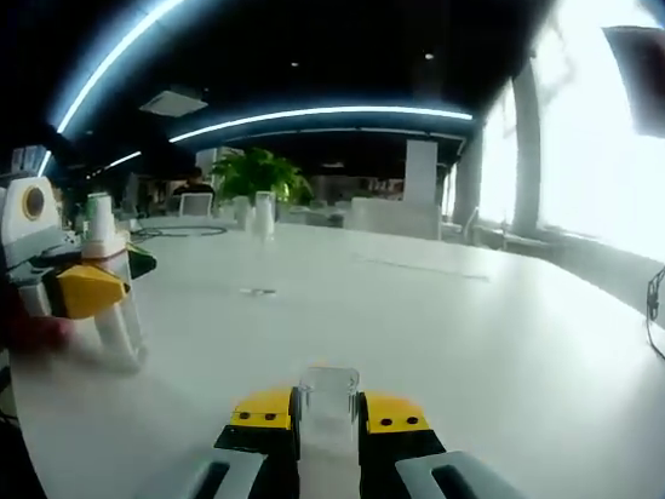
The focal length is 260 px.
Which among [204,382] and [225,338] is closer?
[204,382]

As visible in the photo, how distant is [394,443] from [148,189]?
18.835 feet

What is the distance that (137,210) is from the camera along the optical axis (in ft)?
13.511

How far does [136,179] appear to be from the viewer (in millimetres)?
4047

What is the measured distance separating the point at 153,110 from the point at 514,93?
4924 mm

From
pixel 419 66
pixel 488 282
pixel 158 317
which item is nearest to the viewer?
pixel 158 317

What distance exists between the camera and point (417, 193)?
4639 millimetres

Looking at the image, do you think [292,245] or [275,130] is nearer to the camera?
[292,245]

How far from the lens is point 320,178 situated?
15.972ft

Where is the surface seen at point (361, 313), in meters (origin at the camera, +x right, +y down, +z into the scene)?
(0.029, 0.064, 0.251)

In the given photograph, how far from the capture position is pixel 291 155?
478.0cm

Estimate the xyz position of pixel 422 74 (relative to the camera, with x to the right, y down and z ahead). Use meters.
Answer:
(1.066, -2.171, 2.482)

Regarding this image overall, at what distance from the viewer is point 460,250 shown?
2.617ft

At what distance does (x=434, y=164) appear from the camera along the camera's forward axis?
4.529m

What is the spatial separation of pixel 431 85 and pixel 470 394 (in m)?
3.591

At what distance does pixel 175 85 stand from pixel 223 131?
1688 mm

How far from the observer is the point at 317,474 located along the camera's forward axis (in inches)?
3.00

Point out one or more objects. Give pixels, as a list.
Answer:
- clear cover [330, 403]
